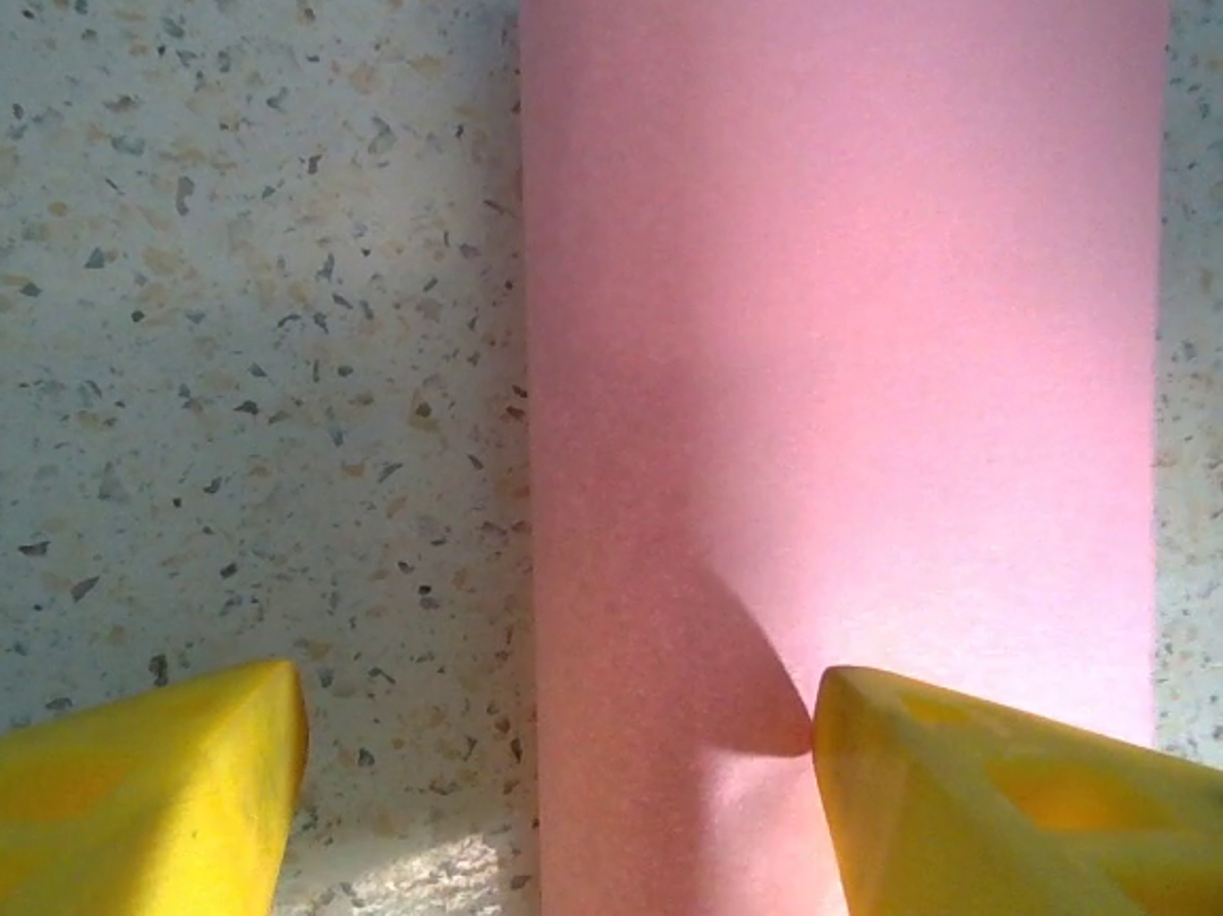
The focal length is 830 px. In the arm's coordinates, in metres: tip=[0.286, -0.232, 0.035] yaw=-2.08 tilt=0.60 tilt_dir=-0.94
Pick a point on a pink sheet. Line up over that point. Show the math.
Pink sheet: pixel (838, 138)
Where the gripper would land: (531, 681)
Offset right in the picture ≈ 0.035 m
Offset up in the picture ≈ 0.068 m
Picture right, in the arm's axes = (cos(yaw), sin(yaw)) = (cos(-2.08), sin(-2.08)) = (-0.487, -0.873)
Picture up, in the arm's axes = (-sin(yaw), cos(yaw)) = (0.873, -0.487)
Move = offset right × picture right + offset up × picture up = 0.035 × (-0.487, -0.873) + 0.068 × (0.873, -0.487) = (0.042, -0.064) m
Target = tip + move = (0.286, -0.232) + (0.042, -0.064) = (0.328, -0.296) m
Distance to move = √(0.042² + (-0.064)²) = 0.077 m
Already lined up (within 0.02 m)? 0.077 ≥ 0.02, so no
